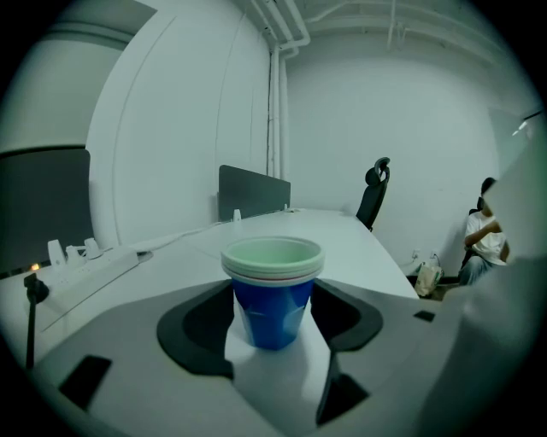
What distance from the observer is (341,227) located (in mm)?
527

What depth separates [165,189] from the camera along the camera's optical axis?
15.39 inches

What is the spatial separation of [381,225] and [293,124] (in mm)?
1388

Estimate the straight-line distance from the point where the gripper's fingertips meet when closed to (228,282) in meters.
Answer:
0.049

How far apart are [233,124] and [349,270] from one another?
0.876 metres

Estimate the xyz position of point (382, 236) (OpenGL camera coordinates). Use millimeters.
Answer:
(1122, -189, -1081)

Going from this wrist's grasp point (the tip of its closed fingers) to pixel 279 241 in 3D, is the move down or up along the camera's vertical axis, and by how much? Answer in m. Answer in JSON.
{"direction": "up", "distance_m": 0.036}

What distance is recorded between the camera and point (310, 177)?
4.028 feet

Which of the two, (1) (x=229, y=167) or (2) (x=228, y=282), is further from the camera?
(1) (x=229, y=167)

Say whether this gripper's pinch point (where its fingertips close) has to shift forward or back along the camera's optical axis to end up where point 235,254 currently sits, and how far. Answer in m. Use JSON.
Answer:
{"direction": "back", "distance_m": 0.023}

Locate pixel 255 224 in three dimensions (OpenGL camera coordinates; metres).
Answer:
(-0.073, -0.025, -0.560)

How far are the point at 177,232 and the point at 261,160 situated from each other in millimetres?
795

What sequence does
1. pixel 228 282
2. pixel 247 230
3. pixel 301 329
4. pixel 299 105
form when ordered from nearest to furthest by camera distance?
1. pixel 228 282
2. pixel 301 329
3. pixel 247 230
4. pixel 299 105

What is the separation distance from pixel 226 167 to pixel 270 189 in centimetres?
39.7

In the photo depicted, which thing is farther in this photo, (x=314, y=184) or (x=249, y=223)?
(x=314, y=184)

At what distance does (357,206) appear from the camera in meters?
1.124

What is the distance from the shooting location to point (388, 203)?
3.323 ft

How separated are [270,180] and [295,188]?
0.514 metres

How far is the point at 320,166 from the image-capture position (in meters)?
1.179

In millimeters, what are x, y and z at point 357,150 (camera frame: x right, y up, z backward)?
(823, 659, -1034)

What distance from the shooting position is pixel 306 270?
6.5 centimetres

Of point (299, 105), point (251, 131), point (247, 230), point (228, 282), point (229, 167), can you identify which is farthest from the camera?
point (299, 105)

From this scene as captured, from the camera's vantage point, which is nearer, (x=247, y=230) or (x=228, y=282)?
(x=228, y=282)

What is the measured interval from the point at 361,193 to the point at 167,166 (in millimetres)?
1434

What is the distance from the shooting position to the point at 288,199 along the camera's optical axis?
116.2 centimetres

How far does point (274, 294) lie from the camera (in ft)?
0.207

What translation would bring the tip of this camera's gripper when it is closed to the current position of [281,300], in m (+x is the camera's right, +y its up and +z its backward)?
(-0.003, 0.007, 0.045)
